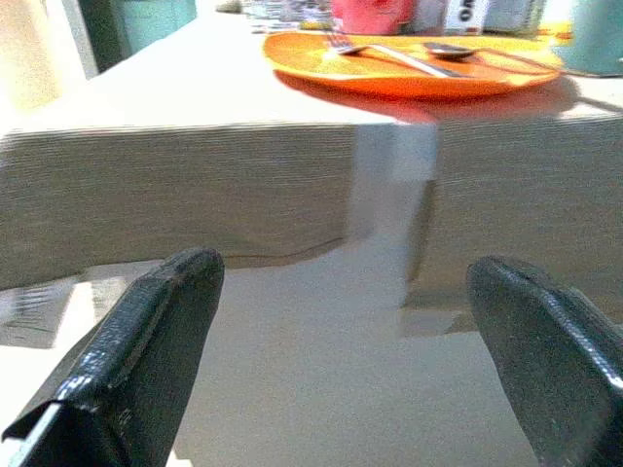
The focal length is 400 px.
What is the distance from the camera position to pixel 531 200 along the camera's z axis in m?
0.258

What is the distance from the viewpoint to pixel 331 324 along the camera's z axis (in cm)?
33.2

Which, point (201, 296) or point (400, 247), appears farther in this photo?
point (400, 247)

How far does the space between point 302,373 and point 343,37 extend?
1.060 feet

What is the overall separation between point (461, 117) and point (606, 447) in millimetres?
196

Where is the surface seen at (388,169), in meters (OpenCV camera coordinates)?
(0.042, -0.037, 0.234)

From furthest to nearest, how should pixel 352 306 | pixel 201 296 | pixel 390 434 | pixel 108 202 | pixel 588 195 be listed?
pixel 390 434, pixel 352 306, pixel 588 195, pixel 108 202, pixel 201 296

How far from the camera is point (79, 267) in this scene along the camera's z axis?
237mm

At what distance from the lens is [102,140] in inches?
7.95

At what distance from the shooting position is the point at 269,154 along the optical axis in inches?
8.55

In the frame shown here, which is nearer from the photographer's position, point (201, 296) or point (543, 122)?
point (201, 296)

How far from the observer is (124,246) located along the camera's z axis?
0.235m

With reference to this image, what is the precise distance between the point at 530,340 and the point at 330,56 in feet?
1.071

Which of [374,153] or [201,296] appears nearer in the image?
[201,296]

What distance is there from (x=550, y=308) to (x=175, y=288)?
0.224ft

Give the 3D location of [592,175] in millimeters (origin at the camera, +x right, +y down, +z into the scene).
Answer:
(173, -36, 250)

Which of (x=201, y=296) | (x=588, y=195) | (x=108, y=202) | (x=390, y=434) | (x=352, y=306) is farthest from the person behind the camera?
(x=390, y=434)

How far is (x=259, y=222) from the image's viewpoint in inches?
9.41

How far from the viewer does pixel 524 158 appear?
0.779ft

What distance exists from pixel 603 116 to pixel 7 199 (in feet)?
1.100

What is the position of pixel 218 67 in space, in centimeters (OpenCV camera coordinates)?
(-8.1, -13.6, 32.5)

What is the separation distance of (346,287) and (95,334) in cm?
24.9

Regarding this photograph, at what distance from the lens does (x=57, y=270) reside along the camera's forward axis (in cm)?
23.6
